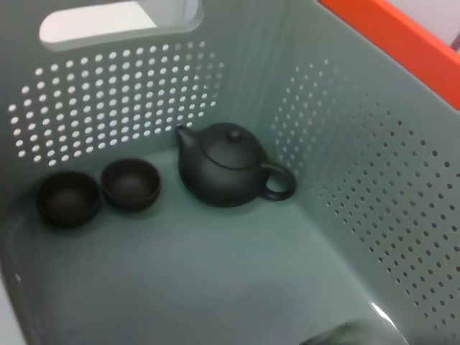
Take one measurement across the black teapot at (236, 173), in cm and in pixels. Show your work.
Real span ≈ 7.1 cm
Opposite edges: (234, 123), (238, 204)
Apparent span = √((238 − 234)² + (204 − 123)²) = 81 px
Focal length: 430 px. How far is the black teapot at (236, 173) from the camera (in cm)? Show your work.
Depth = focal length × real span ÷ apparent span = 430 × 7.1 ÷ 81 = 37.7 cm
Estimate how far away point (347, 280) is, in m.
0.364
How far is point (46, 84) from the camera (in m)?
0.291
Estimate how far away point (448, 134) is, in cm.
27.1
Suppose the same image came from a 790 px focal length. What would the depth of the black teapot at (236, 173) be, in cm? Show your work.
Depth = focal length × real span ÷ apparent span = 790 × 7.1 ÷ 81 = 69.2 cm
